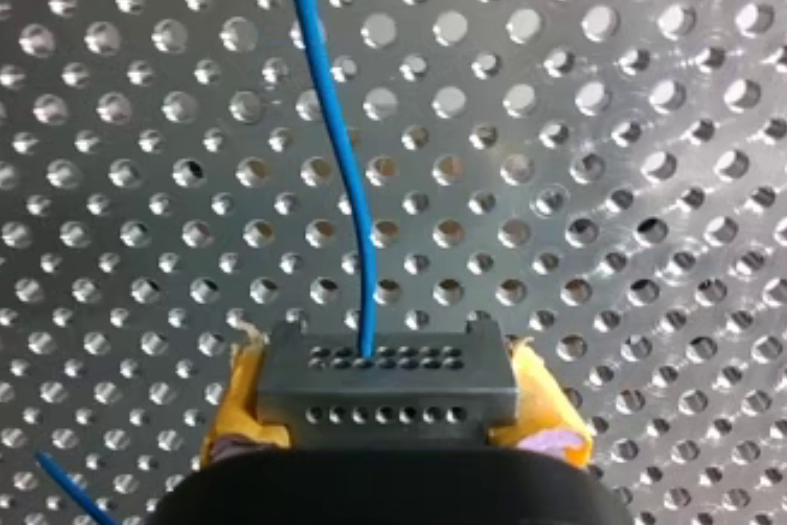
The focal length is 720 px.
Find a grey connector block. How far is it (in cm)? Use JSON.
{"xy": [422, 396], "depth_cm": 11.6}
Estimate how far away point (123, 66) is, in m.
0.213
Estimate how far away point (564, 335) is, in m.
0.236
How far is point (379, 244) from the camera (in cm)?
22.9
